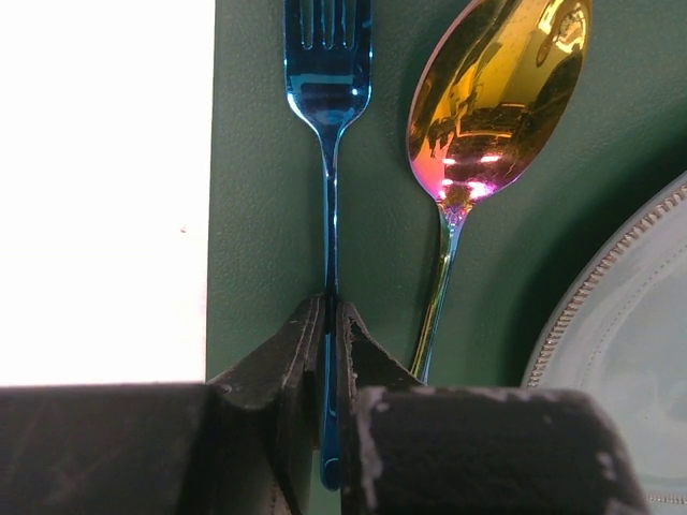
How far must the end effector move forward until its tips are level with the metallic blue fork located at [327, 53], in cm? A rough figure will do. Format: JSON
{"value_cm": 3}
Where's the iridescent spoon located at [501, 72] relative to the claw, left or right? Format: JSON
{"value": "right"}
